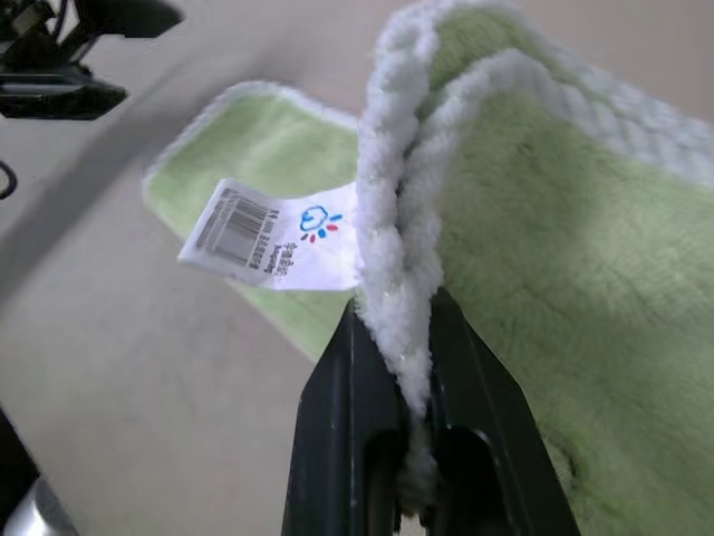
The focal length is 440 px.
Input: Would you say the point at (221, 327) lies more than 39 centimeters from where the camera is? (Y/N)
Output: N
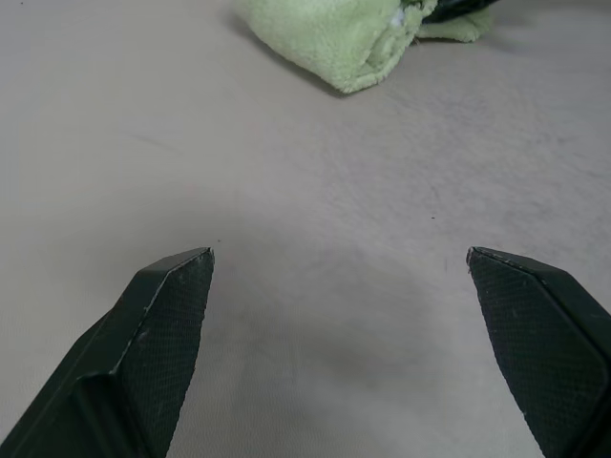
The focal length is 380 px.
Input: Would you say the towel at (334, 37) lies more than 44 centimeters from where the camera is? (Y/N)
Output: N
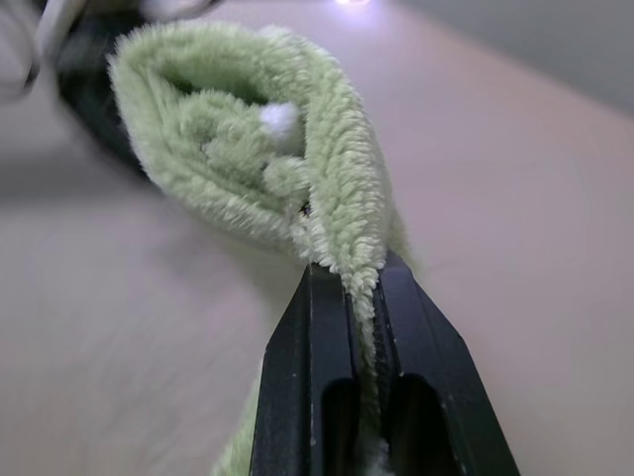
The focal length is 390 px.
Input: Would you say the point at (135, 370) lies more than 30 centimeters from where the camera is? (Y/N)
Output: N
